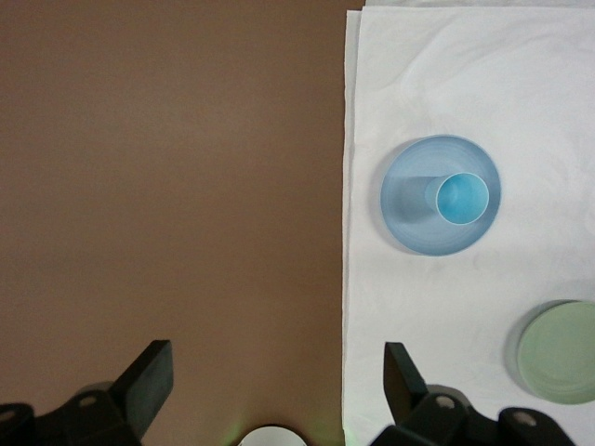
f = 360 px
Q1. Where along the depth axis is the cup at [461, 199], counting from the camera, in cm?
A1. 56.4 cm

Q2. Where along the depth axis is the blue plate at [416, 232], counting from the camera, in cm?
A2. 60.5 cm

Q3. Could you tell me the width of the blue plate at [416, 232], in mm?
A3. 196 mm

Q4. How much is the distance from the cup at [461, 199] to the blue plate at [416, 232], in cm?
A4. 8.8 cm

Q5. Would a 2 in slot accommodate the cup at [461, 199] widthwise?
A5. No

